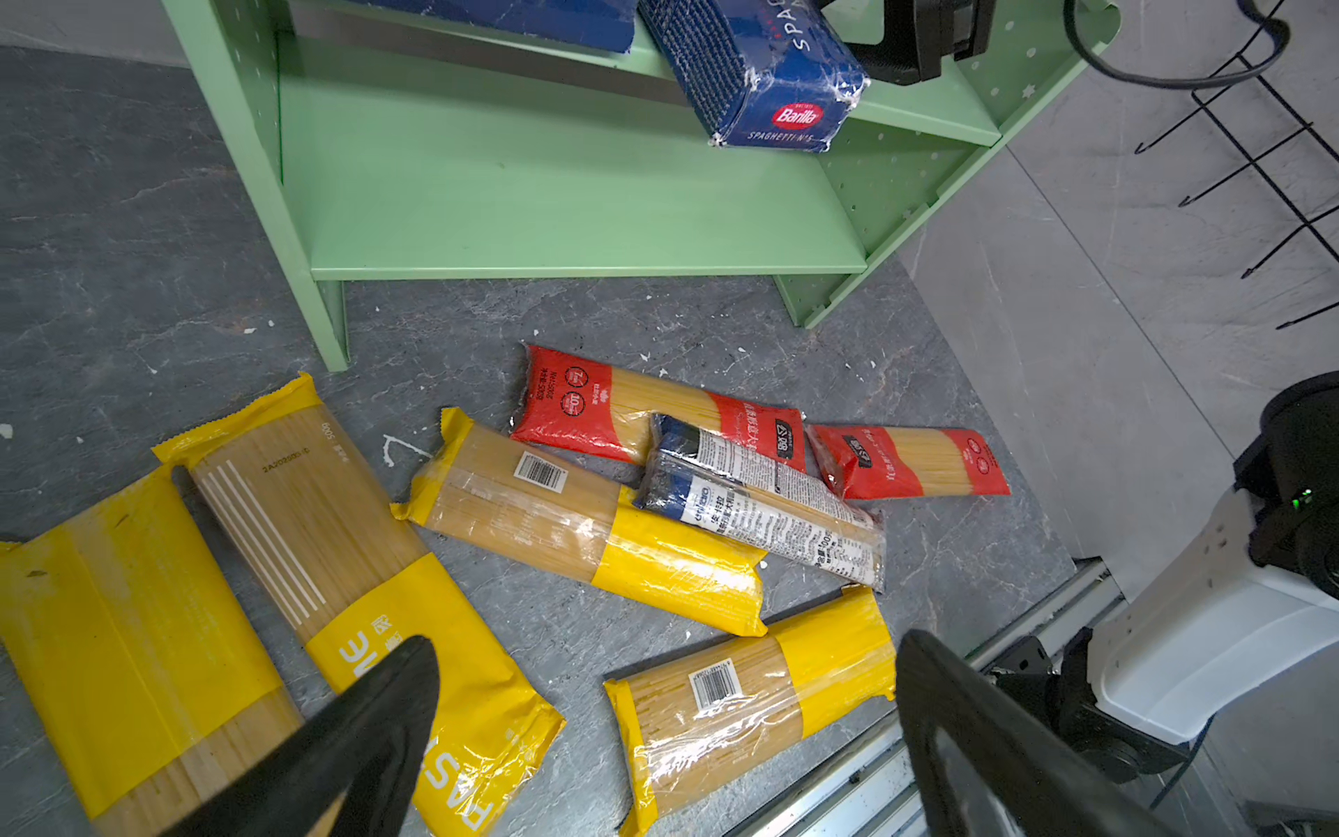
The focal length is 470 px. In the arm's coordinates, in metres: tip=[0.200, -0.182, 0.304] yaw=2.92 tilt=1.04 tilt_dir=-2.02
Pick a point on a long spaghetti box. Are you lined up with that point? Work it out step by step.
Long spaghetti box: at (774, 82)
Spot straight below the gripper: (514, 686)
Offset right in the image ≈ 0.039 m
Offset up in the image ≈ 0.191 m
Image right, in the arm's axes = (cos(yaw), sin(yaw)) = (cos(2.92), sin(2.92)) = (-0.976, 0.220)
Image up, in the arm's axes = (-sin(yaw), cos(yaw)) = (-0.220, -0.976)
Move = offset right × image right + offset up × image up = 0.039 × (-0.976, 0.220) + 0.191 × (-0.220, -0.976) = (-0.080, -0.178) m
Goal = tip + move = (0.200, -0.182) + (-0.080, -0.178) = (0.120, -0.360) m
Length of the move = √((-0.080)² + (-0.178)²) = 0.195 m
Lined up (within 0.02 m)? 0.195 ≥ 0.02, so no
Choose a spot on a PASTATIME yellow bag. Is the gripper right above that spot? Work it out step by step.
PASTATIME yellow bag: at (137, 652)
Spot straight below the gripper: (514, 686)
Offset right in the image ≈ -0.198 m
Offset up in the image ≈ 0.015 m
Image right, in the arm's axes = (cos(yaw), sin(yaw)) = (cos(2.92), sin(2.92)) = (-0.976, 0.220)
Image up, in the arm's axes = (-sin(yaw), cos(yaw)) = (-0.220, -0.976)
Move = offset right × image right + offset up × image up = -0.198 × (-0.976, 0.220) + 0.015 × (-0.220, -0.976) = (0.190, -0.058) m
Goal = tip + move = (0.200, -0.182) + (0.190, -0.058) = (0.390, -0.240) m
Length of the move = √(0.190² + (-0.058)²) = 0.199 m
Lined up (within 0.02 m)? 0.199 ≥ 0.02, so no
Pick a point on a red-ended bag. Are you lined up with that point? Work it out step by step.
Red-ended bag: at (588, 408)
Spot straight below the gripper: (514, 686)
Offset right in the image ≈ 0.030 m
Offset up in the image ≈ 0.198 m
Image right, in the arm's axes = (cos(yaw), sin(yaw)) = (cos(2.92), sin(2.92)) = (-0.976, 0.220)
Image up, in the arm's axes = (-sin(yaw), cos(yaw)) = (-0.220, -0.976)
Move = offset right × image right + offset up × image up = 0.030 × (-0.976, 0.220) + 0.198 × (-0.220, -0.976) = (-0.073, -0.187) m
Goal = tip + move = (0.200, -0.182) + (-0.073, -0.187) = (0.127, -0.369) m
Length of the move = √((-0.073)² + (-0.187)²) = 0.201 m
Lined up (within 0.02 m)? 0.201 ≥ 0.02, so no
